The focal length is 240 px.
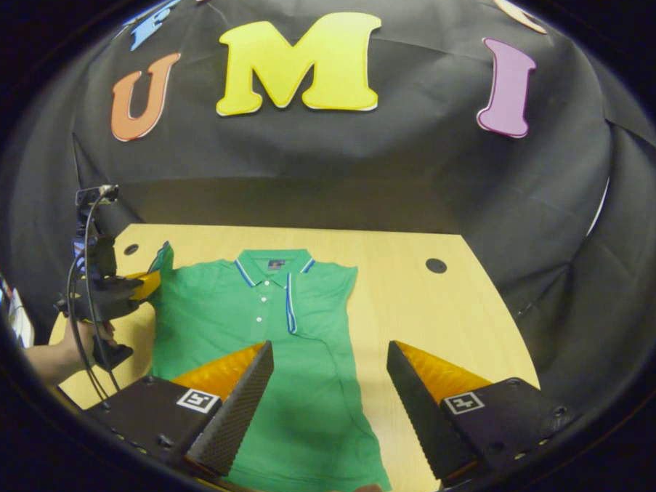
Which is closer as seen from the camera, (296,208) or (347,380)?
(347,380)

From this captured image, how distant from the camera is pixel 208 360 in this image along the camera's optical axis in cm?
29.3

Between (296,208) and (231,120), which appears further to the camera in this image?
(296,208)

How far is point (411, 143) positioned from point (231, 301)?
509 millimetres

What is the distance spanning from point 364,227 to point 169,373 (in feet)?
1.923

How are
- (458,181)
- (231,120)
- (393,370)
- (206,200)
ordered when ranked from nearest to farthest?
(393,370) < (231,120) < (458,181) < (206,200)

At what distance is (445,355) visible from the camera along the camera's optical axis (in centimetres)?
32.2

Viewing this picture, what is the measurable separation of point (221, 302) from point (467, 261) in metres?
0.590

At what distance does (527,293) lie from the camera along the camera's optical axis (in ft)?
1.785

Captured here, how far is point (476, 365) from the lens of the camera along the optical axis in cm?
29.2

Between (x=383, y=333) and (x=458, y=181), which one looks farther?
(x=458, y=181)

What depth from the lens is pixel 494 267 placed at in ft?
1.887

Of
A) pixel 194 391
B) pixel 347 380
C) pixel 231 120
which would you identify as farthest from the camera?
pixel 231 120

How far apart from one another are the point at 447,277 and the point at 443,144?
0.343m

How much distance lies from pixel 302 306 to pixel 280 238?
24.5 centimetres

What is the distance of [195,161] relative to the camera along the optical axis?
460mm

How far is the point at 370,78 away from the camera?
0.336 meters

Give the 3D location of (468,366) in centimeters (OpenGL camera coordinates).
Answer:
(24.1, -23.7, -29.5)

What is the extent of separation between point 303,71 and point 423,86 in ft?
0.799

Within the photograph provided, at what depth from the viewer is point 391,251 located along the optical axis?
56.3cm

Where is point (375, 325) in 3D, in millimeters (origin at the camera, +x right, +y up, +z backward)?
(84, -161, -383)

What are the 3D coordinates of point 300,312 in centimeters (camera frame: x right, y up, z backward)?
(-4.9, -13.4, -39.3)

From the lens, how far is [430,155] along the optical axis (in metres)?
0.437
